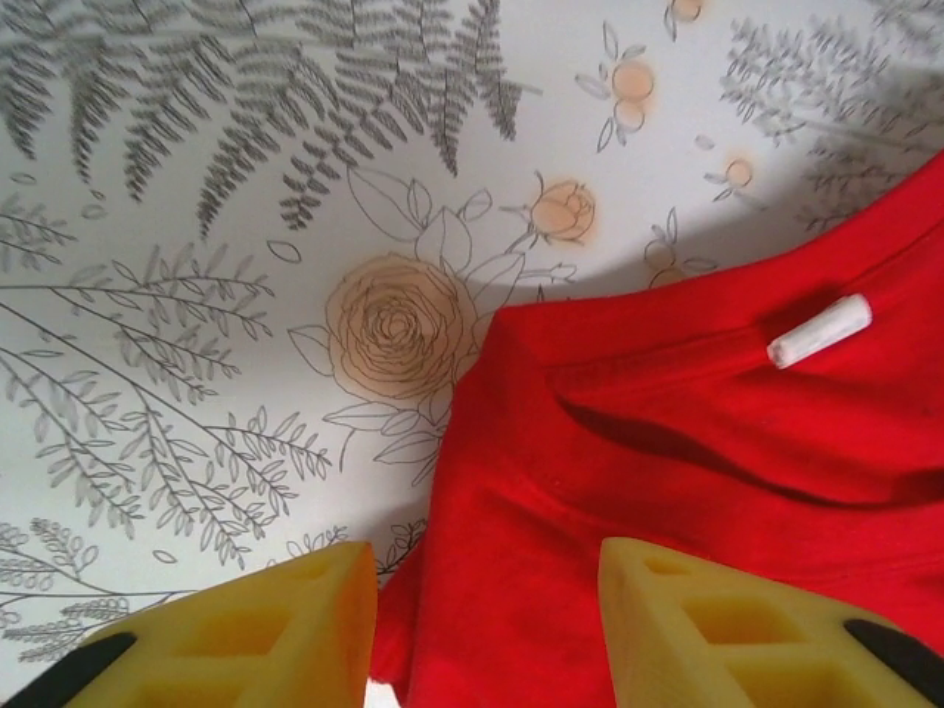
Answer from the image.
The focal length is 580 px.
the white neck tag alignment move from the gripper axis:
Right 3.6 inches / up 0.7 inches.
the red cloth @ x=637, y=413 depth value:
5.9 inches.
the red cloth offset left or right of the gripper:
Right 1.6 inches.
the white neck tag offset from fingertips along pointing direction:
2.6 inches.
